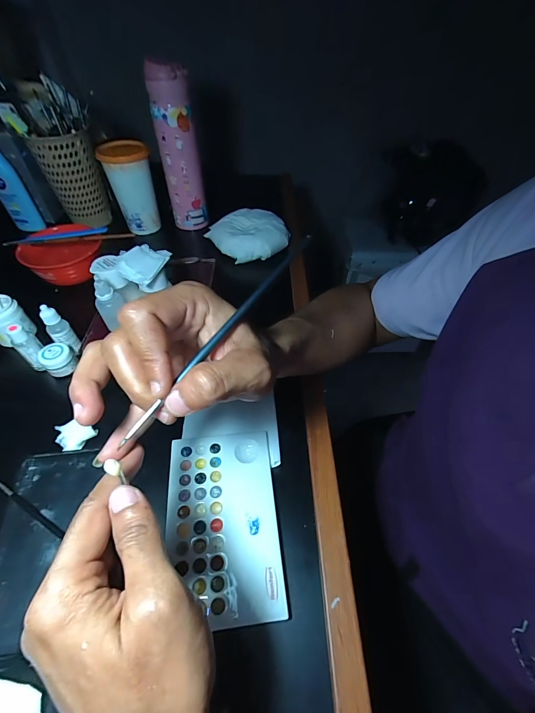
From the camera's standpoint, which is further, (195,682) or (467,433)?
(467,433)

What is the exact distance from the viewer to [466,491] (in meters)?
0.31

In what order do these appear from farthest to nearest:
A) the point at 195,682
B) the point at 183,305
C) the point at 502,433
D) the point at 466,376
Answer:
the point at 466,376
the point at 502,433
the point at 183,305
the point at 195,682

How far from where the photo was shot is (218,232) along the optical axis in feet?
1.74

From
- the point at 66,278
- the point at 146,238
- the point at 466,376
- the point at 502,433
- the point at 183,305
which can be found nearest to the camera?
the point at 183,305

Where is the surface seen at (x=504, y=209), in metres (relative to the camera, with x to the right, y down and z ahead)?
(0.190, -0.118, 0.257)

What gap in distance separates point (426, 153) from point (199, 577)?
1084 millimetres

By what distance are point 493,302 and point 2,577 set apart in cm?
44.3

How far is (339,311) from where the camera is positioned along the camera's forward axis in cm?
33.9

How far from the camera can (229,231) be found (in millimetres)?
520

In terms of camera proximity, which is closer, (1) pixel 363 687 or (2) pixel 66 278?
(1) pixel 363 687

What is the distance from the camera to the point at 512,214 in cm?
24.5

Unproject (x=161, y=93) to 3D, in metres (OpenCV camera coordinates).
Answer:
(-0.149, -0.369, 0.463)

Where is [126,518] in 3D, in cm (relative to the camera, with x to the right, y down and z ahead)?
(-7.4, 8.4, 16.3)

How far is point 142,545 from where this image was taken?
152 millimetres

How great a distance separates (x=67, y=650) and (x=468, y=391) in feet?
1.11

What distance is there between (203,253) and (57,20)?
67.3cm

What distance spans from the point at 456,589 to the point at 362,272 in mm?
929

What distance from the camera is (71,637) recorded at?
12.9 centimetres

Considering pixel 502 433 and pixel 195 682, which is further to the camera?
pixel 502 433

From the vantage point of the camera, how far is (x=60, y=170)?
0.51 meters

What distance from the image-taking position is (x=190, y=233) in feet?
1.91

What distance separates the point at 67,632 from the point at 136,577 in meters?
0.03
